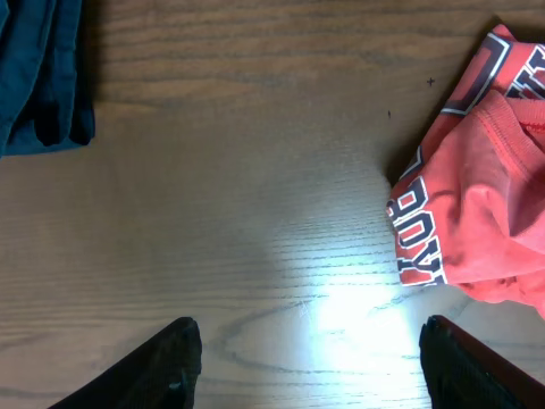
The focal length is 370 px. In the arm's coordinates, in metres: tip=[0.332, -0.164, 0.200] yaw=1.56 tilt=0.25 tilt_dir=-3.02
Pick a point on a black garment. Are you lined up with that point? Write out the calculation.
Black garment: pixel (17, 100)
Going straight down, the gripper lands at: (319, 194)
Offset right in the picture ≈ -0.194 m
Offset up in the picture ≈ 0.069 m
Picture right, in the arm's axes = (cos(yaw), sin(yaw)) = (cos(1.56), sin(1.56)) = (0.011, 1.000)
Picture up, in the arm's axes = (-sin(yaw), cos(yaw)) = (-1.000, 0.011)
Move = offset right × picture right + offset up × picture up = -0.194 × (0.011, 1.000) + 0.069 × (-1.000, 0.011) = (-0.071, -0.193) m
Goal = tip + move = (0.332, -0.164) + (-0.071, -0.193) = (0.261, -0.357) m
Distance to move = √((-0.071)² + (-0.193)²) = 0.206 m
Lined up (within 0.02 m)? 0.206 ≥ 0.02, so no
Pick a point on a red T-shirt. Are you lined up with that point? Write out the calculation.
Red T-shirt: pixel (529, 206)
Going straight down, the gripper lands at: (319, 194)
Offset right in the picture ≈ 0.124 m
Offset up in the picture ≈ 0.010 m (measured parallel to the ground, though from here the point appears below the landing spot)
Picture right, in the arm's axes = (cos(yaw), sin(yaw)) = (cos(1.56), sin(1.56)) = (0.011, 1.000)
Picture up, in the arm's axes = (-sin(yaw), cos(yaw)) = (-1.000, 0.011)
Move = offset right × picture right + offset up × picture up = 0.124 × (0.011, 1.000) + 0.010 × (-1.000, 0.011) = (-0.009, 0.124) m
Goal = tip + move = (0.332, -0.164) + (-0.009, 0.124) = (0.323, -0.040) m
Distance to move = √((-0.009)² + 0.124²) = 0.124 m
Lined up (within 0.02 m)? 0.124 ≥ 0.02, so no
